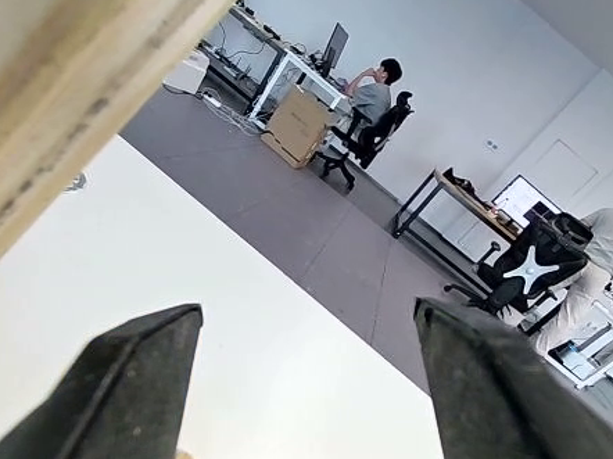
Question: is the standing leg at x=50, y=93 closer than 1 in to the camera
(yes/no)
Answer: No

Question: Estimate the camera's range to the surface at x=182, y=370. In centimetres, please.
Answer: ~8.9 cm

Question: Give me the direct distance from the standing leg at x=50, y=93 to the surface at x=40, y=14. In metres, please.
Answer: ~0.012 m

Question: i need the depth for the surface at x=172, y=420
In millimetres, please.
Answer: ~82 mm

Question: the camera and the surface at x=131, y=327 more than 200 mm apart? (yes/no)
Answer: No

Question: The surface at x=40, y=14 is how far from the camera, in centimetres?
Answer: ~6.9 cm

